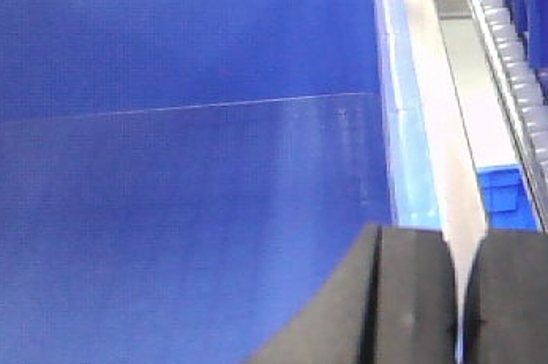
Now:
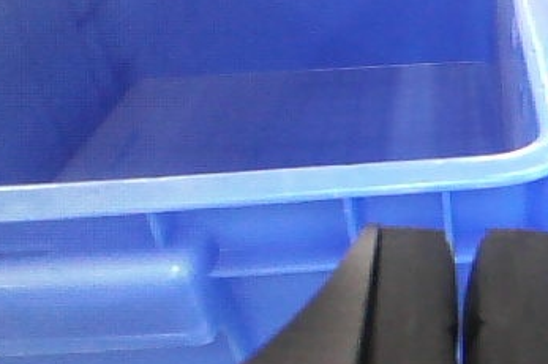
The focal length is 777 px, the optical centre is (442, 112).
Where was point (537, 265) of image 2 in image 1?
on the gripper
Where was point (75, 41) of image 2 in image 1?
out of view
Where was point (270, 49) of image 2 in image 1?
[141, 87]
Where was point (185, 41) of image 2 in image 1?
[45, 82]
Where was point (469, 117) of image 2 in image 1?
[356, 162]
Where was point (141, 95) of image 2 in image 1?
out of view
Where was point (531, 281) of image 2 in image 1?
on the gripper
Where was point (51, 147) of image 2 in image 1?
out of view
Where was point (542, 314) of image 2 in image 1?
on the gripper
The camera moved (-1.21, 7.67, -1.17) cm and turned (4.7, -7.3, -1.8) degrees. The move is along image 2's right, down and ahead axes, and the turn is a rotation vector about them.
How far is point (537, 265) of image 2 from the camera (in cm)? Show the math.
In image 1: it moves with the camera, so can't triangulate
Depth by eye: about 10.3 cm
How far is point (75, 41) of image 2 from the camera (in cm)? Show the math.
In image 1: out of view, so can't triangulate
Depth by eye: about 54.9 cm
